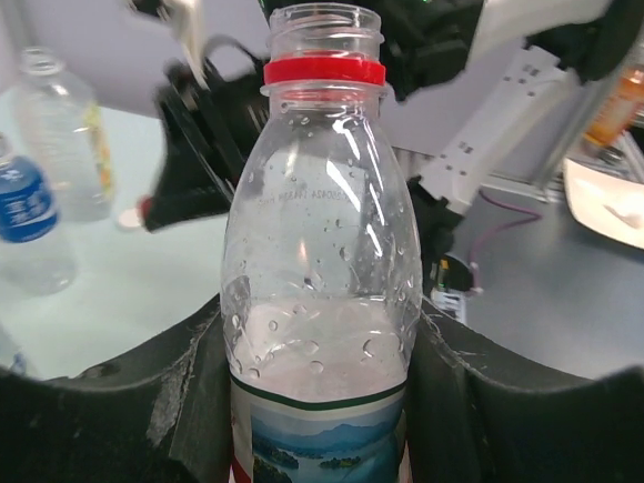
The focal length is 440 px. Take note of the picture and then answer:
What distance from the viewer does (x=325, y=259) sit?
99 mm

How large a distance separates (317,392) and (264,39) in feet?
2.549

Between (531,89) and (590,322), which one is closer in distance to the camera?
(531,89)

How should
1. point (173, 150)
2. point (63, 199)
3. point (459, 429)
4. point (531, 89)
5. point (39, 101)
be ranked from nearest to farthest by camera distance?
1. point (459, 429)
2. point (173, 150)
3. point (531, 89)
4. point (39, 101)
5. point (63, 199)

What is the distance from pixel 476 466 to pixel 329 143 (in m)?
0.072

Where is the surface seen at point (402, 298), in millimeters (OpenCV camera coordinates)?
(19, 14, 105)

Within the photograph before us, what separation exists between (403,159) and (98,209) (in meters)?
0.539

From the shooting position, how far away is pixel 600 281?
683 mm

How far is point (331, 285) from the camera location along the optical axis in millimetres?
99

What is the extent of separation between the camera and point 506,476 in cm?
6.2

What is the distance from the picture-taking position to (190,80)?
0.963 ft

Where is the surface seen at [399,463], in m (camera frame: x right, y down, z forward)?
(0.019, 0.055, 0.107)

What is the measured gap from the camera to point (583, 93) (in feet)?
2.305

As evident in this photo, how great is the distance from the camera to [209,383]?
0.095 meters

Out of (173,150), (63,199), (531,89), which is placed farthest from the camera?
(63,199)

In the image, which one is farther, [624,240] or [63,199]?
[624,240]

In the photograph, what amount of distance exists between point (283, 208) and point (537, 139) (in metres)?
0.806

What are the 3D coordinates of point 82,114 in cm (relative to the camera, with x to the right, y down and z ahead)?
(-29.5, -15.6, 53.2)

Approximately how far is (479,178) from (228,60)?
1.740ft

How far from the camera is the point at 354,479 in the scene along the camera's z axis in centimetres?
10.1

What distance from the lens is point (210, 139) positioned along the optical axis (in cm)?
30.1

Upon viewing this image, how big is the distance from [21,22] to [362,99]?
973 mm

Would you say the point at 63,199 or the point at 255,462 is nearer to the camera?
the point at 255,462
